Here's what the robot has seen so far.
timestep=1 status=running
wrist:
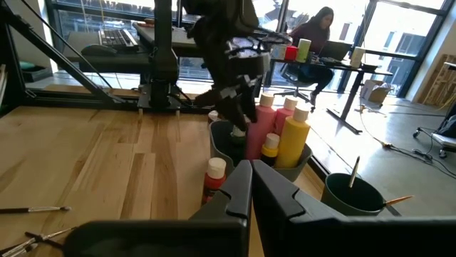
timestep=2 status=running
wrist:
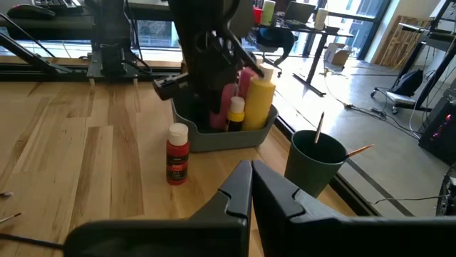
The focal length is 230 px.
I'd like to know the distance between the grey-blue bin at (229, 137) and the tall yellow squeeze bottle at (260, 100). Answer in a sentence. The distance is about 0.09 m.
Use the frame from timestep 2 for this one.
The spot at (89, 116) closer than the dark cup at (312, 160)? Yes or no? No
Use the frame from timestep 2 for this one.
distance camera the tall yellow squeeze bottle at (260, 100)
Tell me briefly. Looks like 0.43 m.
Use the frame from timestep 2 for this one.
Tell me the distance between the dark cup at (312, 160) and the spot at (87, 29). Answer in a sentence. They're about 0.92 m apart.
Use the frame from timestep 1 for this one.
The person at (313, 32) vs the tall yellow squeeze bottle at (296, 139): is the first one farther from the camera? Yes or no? Yes
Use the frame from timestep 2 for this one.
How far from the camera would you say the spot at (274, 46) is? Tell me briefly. 2.79 m or so.
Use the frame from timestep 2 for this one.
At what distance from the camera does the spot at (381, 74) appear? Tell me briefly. Roughly 4.43 m.
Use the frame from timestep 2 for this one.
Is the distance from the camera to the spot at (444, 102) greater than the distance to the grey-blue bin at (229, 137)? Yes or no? Yes
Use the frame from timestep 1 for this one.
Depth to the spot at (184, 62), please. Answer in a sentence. I'd estimate 3.36 m.
